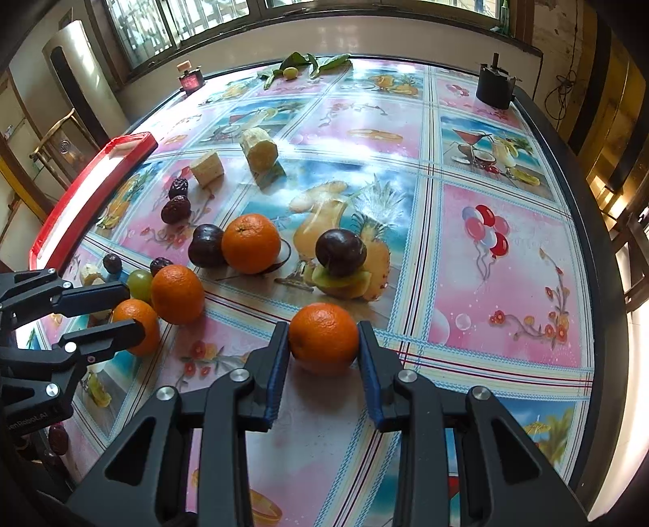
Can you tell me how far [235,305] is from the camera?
14.7 cm

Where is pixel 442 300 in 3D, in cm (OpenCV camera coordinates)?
(6.9, 1.9, 13.0)

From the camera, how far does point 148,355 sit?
0.136m

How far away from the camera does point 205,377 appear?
0.126 meters

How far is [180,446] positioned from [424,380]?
0.082m

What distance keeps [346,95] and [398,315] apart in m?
0.297

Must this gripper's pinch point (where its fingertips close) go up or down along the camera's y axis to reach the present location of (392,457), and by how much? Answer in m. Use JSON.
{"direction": "down", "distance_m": 0.057}

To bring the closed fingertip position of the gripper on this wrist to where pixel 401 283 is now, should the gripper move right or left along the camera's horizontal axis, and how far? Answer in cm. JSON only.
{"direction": "right", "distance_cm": 4.5}

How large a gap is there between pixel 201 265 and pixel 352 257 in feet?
0.325

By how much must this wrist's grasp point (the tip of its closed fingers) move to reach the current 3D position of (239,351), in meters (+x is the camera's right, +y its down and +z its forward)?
(-0.048, 0.012, 0.003)

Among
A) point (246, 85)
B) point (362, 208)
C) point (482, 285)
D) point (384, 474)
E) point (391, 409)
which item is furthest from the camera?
point (246, 85)

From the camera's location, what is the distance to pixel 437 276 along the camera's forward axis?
5.42 inches

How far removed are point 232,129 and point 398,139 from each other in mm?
201

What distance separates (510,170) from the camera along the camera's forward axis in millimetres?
176

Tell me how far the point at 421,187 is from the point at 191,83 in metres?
0.616

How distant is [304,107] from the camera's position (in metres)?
0.270

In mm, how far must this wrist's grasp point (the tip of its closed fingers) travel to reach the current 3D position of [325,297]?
23

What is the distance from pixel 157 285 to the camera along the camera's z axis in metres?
0.124

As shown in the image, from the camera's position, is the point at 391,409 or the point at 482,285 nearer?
the point at 391,409

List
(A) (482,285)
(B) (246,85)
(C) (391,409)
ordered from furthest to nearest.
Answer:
(B) (246,85) > (A) (482,285) > (C) (391,409)

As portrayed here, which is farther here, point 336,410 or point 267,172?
point 267,172

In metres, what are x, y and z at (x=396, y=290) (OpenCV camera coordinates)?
(0.042, 0.014, 0.137)

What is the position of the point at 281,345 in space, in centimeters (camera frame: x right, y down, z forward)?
(-1.7, 3.3, 10.0)

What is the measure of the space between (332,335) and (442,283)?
0.255 feet

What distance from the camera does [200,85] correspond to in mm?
447

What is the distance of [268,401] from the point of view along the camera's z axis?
7.0cm

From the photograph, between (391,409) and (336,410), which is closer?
(391,409)
